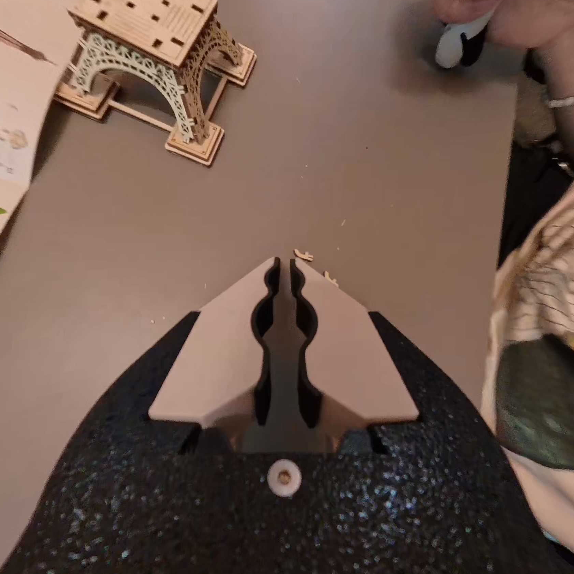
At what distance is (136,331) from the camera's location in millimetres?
134

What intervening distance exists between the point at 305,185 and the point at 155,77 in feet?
0.299

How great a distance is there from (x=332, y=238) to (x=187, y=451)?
0.136 meters

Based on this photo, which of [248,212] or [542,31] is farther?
[542,31]

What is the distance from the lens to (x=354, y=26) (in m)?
0.200

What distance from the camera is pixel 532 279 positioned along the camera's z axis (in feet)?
0.709

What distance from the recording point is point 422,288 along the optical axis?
17.6cm

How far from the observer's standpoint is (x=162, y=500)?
0.047 metres

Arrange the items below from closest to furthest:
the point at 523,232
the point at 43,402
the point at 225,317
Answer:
the point at 225,317
the point at 43,402
the point at 523,232

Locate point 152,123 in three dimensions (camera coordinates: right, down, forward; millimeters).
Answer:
(-73, -89, 151)

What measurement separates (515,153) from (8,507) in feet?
1.481

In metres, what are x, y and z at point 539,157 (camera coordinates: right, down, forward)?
(0.260, -0.132, 0.284)

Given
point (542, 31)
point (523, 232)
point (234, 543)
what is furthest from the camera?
point (523, 232)

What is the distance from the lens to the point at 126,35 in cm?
11.9

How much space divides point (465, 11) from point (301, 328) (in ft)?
0.723

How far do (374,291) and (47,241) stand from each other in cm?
17.5

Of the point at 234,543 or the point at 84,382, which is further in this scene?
the point at 84,382

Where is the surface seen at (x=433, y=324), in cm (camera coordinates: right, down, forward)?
(9.3, 2.4, 17.3)

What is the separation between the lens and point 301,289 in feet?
0.353

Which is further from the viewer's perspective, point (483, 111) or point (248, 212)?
point (483, 111)

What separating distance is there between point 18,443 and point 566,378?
326mm

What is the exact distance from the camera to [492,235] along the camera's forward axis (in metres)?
0.196

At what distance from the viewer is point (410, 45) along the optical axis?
0.210 m
